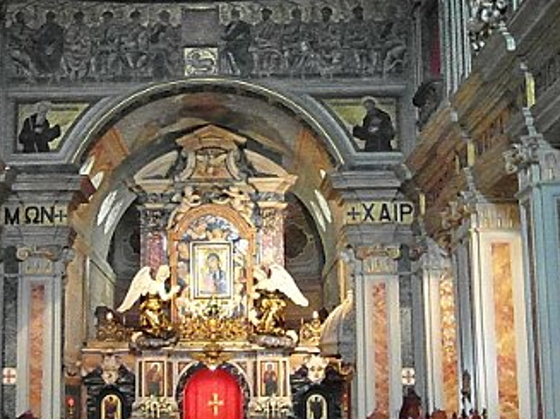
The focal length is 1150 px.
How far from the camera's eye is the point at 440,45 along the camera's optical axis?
18527 millimetres

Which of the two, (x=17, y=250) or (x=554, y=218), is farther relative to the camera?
(x=17, y=250)

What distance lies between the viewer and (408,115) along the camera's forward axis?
2096 cm

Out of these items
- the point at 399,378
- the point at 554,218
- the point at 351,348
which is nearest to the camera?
the point at 554,218

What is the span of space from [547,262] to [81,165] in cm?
1093

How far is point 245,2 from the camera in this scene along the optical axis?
21.3 metres

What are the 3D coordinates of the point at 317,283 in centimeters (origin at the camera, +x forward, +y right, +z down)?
(2879, 91, 183)

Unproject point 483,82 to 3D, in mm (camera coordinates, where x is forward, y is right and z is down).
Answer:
(14512, 2469, -1545)

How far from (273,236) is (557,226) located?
15.2 metres

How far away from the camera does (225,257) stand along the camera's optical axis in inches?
1072

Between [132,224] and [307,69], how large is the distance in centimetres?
912

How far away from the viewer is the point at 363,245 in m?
20.9

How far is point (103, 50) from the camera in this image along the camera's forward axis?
829 inches

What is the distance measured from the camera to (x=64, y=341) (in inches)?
821

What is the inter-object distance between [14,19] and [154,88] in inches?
117

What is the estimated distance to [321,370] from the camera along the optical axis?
2514 cm

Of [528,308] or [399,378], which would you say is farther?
[399,378]

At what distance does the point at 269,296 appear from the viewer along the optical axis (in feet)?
88.0

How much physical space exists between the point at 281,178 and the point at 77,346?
6657 mm

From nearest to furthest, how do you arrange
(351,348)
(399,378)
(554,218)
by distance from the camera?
(554,218) → (399,378) → (351,348)

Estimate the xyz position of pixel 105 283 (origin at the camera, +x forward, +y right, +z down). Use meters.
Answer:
(27.58, -4.22, 1.78)

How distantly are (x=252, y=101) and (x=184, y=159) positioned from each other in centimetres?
602
